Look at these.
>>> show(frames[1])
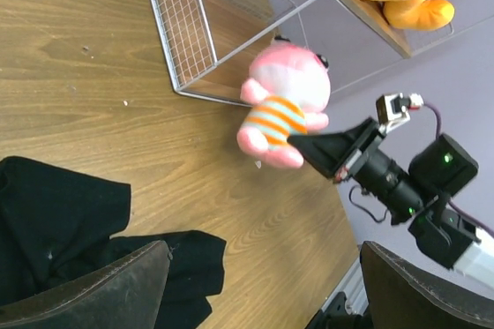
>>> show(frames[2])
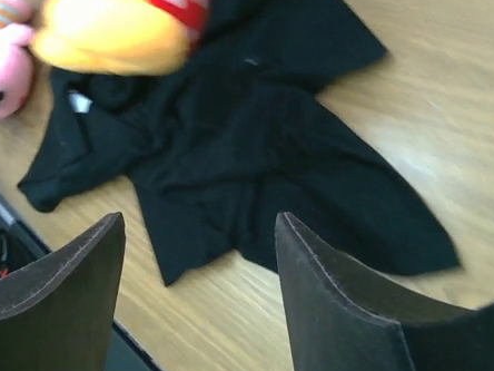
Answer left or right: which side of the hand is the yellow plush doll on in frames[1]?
Right.
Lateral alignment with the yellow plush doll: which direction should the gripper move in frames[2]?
Left.
